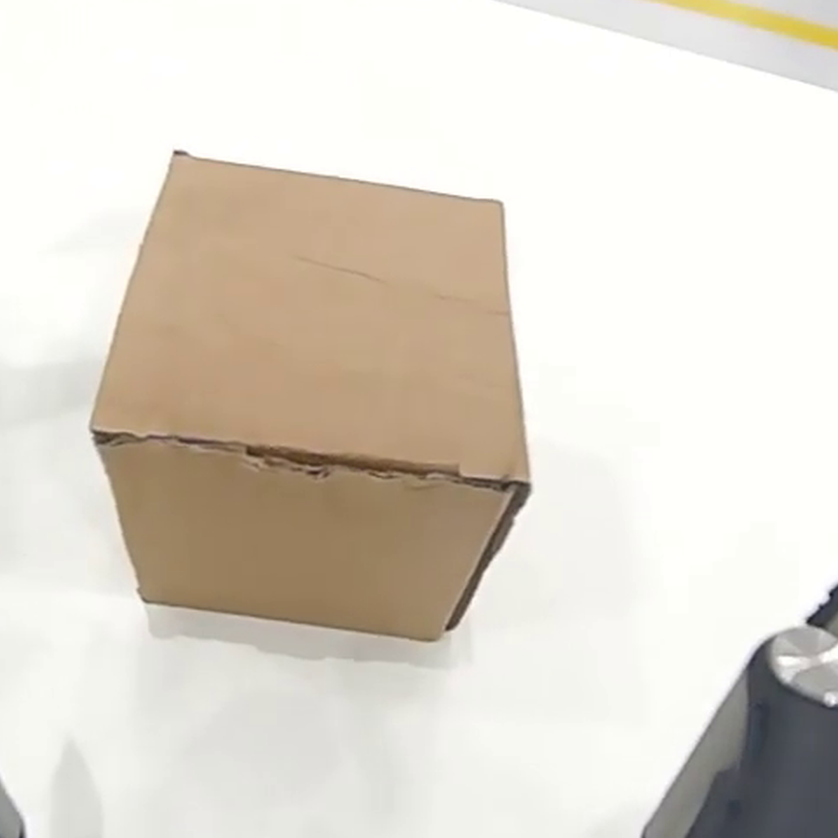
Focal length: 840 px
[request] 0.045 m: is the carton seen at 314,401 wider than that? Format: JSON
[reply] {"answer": true}
